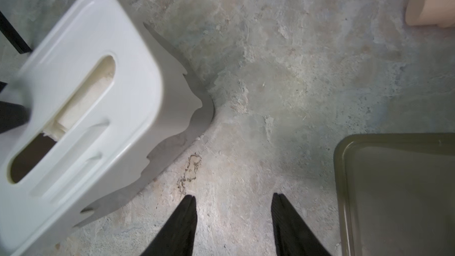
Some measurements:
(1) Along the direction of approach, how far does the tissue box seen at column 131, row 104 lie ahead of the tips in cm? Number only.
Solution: 2.9
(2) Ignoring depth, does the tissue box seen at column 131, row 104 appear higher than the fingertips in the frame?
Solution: yes
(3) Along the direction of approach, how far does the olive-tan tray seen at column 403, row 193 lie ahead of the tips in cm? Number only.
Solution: 2.1
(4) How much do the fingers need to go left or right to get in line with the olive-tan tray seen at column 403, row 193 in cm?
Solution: right by 12.4
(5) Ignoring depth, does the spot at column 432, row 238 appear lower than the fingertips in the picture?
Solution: yes
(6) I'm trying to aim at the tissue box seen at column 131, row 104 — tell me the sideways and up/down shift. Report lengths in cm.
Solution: left by 6.1 and up by 4.4
